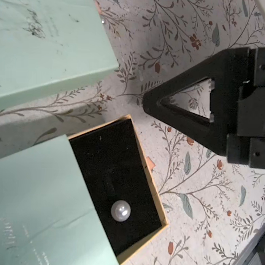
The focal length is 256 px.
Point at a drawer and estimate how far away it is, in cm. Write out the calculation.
Location: (105, 154)
Edge pixels: (98, 126), (144, 244)
Apparent span = √((144 − 98)² + (244 − 126)²) = 127 px
Physical span ≈ 8.6 cm
Depth = focal length × physical span ÷ apparent span = 256 × 8.6 ÷ 127 = 17.3 cm
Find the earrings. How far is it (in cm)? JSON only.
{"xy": [120, 210], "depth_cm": 17.5}
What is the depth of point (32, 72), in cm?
14.7
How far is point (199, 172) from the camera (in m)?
0.29
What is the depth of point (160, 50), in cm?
27.0
